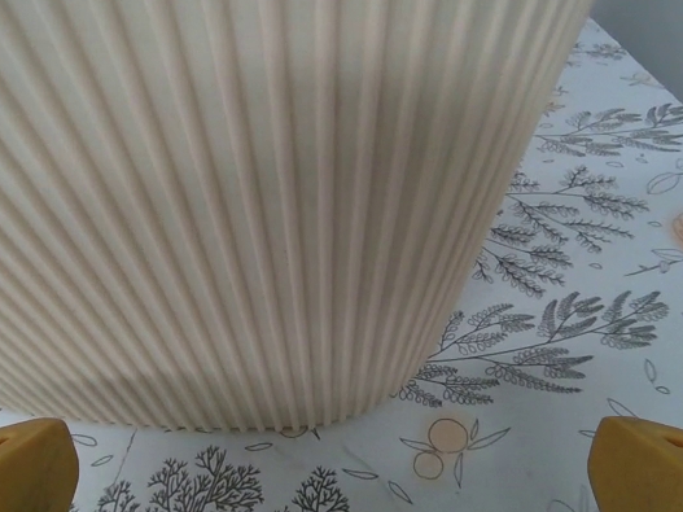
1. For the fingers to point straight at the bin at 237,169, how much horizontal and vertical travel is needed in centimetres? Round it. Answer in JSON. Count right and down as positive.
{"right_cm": -1, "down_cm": -5}
